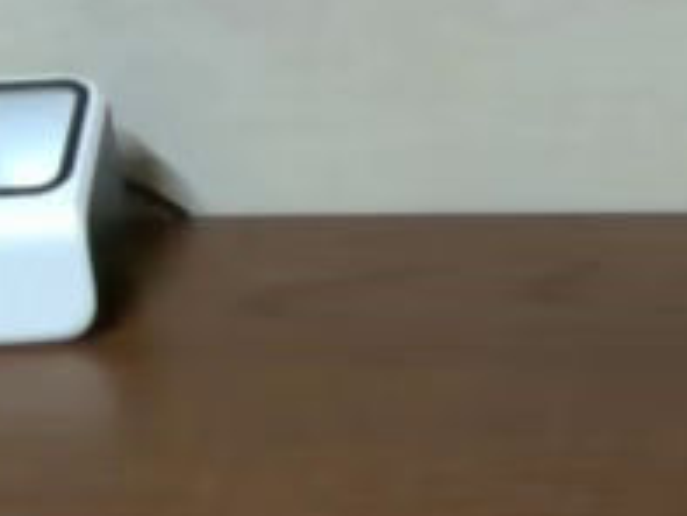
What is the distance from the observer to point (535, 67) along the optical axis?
579 millimetres

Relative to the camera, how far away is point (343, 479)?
0.413m

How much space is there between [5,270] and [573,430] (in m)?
0.249

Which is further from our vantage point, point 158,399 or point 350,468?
point 158,399

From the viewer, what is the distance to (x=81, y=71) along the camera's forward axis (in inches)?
24.31

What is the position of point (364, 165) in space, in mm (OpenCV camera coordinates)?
(13, -48, 616)

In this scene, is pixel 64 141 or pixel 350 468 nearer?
pixel 350 468

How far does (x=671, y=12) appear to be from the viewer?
55.7 cm

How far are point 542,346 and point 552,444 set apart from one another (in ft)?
0.248

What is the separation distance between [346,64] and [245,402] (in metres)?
0.205

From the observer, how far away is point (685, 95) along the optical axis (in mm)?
574

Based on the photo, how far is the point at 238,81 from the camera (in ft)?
1.987

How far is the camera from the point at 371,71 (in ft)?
1.944

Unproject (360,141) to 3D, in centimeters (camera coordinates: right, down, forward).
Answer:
(1.1, -6.0, 61.0)

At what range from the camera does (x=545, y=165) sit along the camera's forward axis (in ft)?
1.971

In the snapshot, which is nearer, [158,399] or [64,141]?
[158,399]

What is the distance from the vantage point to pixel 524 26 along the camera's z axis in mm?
571

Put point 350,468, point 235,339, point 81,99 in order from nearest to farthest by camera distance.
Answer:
1. point 350,468
2. point 235,339
3. point 81,99

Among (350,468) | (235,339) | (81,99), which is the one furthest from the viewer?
(81,99)

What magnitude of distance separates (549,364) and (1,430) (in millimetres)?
225

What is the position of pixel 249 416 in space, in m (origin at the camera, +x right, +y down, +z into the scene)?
(-0.037, 0.064, 0.459)

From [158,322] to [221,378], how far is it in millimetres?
65

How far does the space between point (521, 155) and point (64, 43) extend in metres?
0.241
